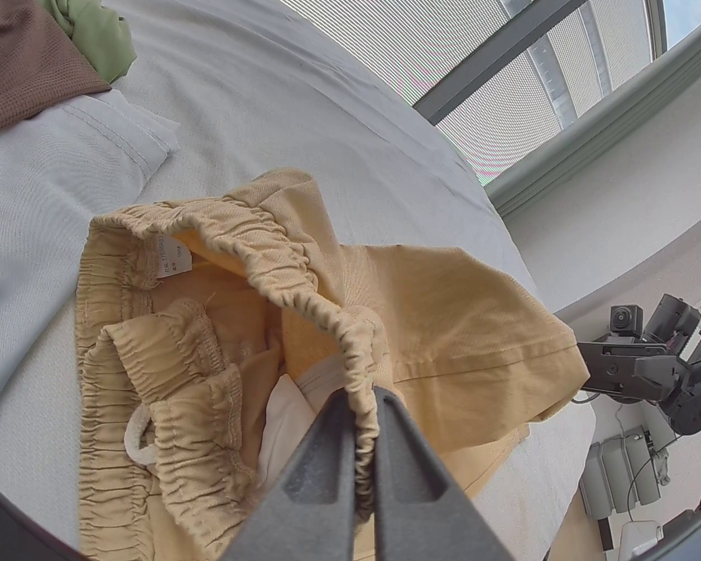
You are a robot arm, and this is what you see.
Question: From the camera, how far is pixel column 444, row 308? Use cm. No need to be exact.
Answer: Estimated at 23cm.

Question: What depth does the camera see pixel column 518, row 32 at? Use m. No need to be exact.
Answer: Close to 0.92m.

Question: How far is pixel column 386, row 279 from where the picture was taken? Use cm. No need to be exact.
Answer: 25cm or so.

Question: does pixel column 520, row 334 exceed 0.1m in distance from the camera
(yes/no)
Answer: yes

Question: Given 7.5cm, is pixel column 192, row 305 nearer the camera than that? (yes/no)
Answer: no

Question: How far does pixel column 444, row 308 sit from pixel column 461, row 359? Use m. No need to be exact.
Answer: About 0.04m.

